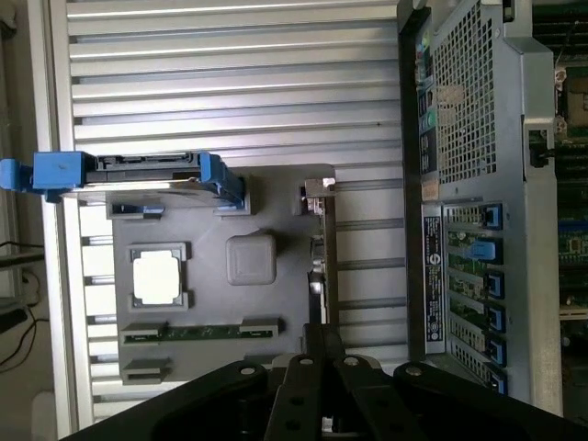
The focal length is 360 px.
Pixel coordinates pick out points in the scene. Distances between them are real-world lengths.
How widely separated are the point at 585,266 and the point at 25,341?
1638mm

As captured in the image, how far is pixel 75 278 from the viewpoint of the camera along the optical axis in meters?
0.358

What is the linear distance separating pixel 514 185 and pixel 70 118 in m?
0.387

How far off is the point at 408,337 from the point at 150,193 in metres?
0.266

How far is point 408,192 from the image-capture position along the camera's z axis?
342 mm

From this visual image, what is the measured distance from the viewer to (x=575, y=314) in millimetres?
327

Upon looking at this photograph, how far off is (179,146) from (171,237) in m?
0.091

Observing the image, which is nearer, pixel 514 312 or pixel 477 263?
pixel 514 312

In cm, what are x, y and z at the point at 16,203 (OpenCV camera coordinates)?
(-92.9, -7.1, 119.7)

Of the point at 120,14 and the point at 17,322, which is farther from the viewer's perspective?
the point at 17,322

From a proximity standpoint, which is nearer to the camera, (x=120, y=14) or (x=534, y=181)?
(x=534, y=181)

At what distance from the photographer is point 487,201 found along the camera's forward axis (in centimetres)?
22.5

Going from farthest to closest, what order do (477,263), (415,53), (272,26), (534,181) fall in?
(272,26), (415,53), (477,263), (534,181)

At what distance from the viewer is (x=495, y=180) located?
0.214 metres

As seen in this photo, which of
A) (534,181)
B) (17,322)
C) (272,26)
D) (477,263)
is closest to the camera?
(534,181)

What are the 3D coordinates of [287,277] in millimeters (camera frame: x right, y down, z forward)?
(-6, 52, 353)

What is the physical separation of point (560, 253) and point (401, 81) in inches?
8.75

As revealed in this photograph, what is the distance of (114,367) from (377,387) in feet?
1.154

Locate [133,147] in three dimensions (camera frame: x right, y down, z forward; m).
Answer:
(-0.159, -0.077, 0.359)

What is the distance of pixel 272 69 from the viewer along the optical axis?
1.170 feet

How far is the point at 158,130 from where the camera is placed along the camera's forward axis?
35.9 centimetres

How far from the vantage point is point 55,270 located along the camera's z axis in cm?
35.5

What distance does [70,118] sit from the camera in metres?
0.356
